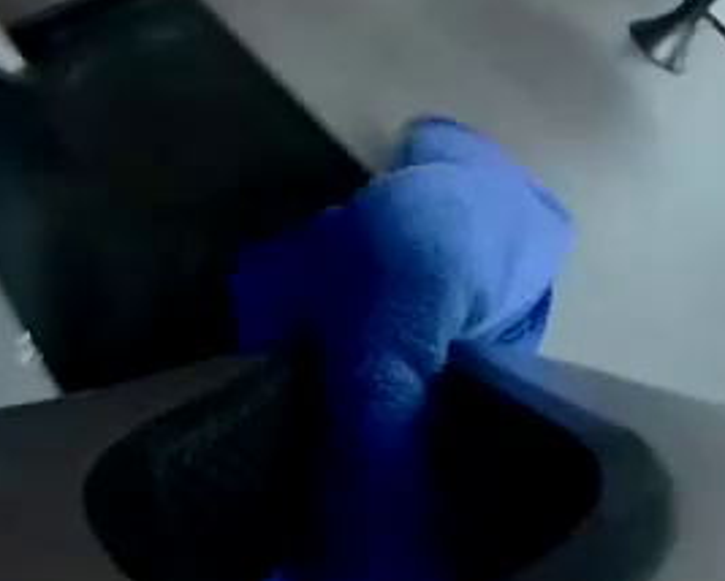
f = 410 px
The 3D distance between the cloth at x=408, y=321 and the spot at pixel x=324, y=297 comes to 0.9 inches.
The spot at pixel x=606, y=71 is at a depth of 14.0 inches.
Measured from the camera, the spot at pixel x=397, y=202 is 3.8 inches away.
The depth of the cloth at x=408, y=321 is 3.7 inches.
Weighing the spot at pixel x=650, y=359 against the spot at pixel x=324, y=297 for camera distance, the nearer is the spot at pixel x=324, y=297.
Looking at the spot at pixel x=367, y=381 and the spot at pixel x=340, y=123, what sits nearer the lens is the spot at pixel x=367, y=381.
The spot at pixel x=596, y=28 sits 14.9 inches from the camera.
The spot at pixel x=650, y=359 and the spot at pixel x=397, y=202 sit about 10.9 inches from each other.
